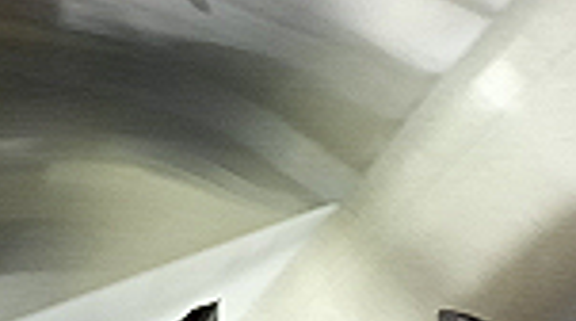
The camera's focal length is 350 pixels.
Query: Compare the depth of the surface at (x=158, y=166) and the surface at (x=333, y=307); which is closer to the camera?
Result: surface at (x=158, y=166)
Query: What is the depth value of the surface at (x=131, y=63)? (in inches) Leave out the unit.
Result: 8.1
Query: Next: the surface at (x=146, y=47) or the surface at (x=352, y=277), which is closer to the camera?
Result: surface at (x=146, y=47)
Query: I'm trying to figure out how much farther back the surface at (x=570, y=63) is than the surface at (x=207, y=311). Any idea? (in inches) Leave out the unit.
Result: 23.5
